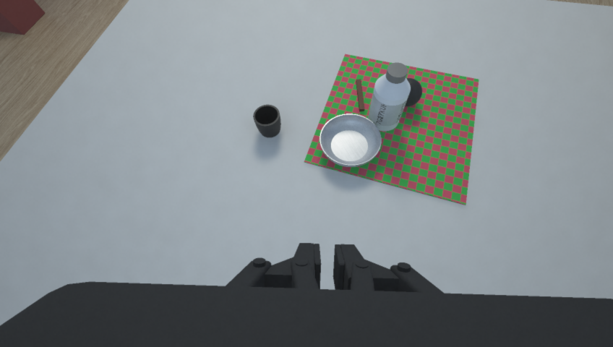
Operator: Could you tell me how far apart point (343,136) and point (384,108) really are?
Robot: 8.6 centimetres
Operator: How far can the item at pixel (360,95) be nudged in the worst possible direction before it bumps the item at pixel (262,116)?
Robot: 14.7 centimetres
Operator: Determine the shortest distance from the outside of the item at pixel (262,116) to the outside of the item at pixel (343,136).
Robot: 7.5 centimetres
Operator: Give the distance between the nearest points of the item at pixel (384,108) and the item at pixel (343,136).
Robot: 0.9 centimetres
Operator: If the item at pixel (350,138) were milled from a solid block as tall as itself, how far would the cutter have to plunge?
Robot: 2.2 centimetres
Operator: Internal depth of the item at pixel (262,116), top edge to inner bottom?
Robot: 3.7 centimetres
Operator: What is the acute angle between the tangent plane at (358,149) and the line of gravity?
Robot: 90°
